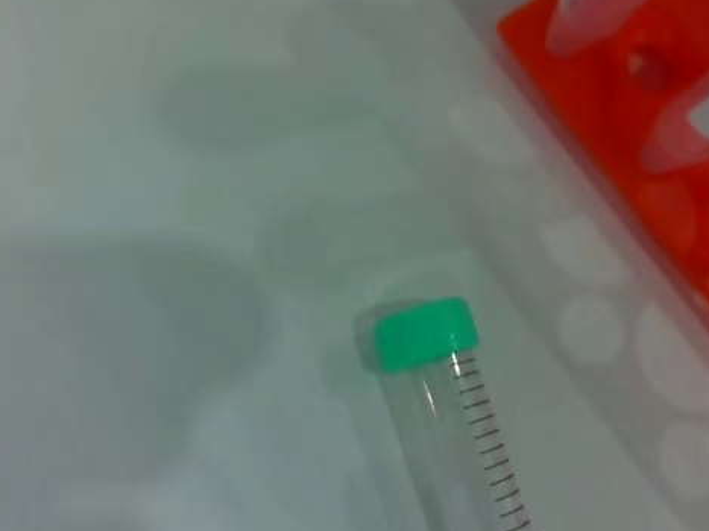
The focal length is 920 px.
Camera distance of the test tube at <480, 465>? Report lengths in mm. Approximately 191 mm.
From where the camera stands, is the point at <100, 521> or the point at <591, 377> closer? The point at <100, 521>.
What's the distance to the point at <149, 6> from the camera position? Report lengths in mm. Approximately 202 mm.
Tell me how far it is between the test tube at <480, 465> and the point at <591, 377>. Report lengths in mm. Approximately 35 mm.
